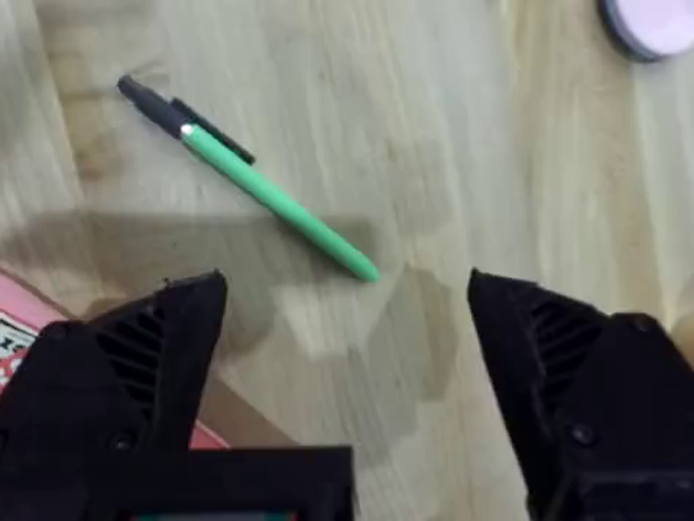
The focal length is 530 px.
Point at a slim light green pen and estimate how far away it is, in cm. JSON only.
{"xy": [198, 139], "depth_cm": 22.9}
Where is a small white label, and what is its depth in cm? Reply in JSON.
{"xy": [2, 337], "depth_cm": 17.9}
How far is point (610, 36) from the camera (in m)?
0.322
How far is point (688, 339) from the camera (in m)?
0.337
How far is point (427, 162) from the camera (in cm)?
28.0
